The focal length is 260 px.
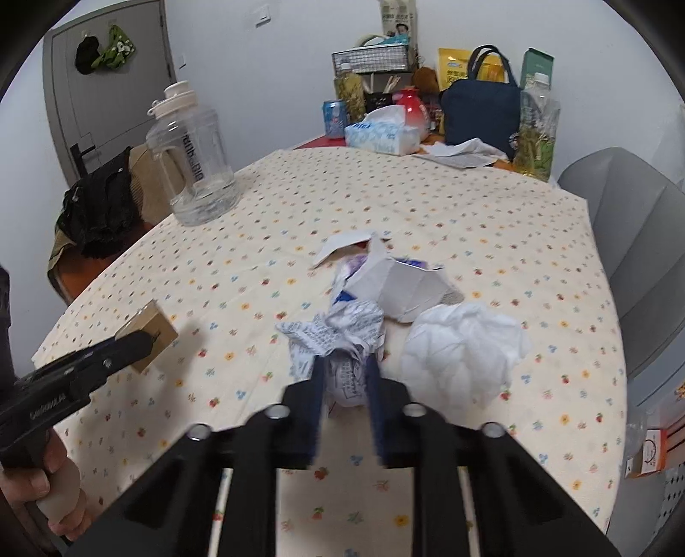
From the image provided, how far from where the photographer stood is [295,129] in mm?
1003

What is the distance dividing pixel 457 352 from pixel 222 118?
1.577 m

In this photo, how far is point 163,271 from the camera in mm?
276

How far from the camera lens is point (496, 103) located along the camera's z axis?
377 mm

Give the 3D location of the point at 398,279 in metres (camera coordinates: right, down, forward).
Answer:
(0.033, -0.008, 0.150)

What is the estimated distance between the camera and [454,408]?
0.138 metres

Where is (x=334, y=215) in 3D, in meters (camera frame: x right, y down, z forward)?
(-0.010, -0.095, 0.310)

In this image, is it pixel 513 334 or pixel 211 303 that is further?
pixel 211 303

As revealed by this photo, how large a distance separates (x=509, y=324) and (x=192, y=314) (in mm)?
254

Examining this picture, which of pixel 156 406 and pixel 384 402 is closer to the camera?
pixel 384 402

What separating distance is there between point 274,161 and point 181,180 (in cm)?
26.5

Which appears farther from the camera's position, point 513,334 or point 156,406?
point 156,406

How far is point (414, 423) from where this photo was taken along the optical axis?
0.231 ft

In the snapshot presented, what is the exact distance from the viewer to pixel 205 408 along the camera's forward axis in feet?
0.501

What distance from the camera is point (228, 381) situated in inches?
6.61

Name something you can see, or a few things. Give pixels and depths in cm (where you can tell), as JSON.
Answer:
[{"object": "white tissue wad", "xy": [463, 347], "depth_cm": 12.9}, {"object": "box", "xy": [148, 328], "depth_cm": 14.2}, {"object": "folded white carton", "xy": [407, 291], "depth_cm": 15.4}, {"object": "printed paper ball", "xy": [343, 339], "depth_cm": 12.9}, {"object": "grey chair", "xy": [633, 257]}]

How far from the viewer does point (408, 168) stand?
407 millimetres

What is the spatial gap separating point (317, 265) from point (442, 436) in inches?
7.72
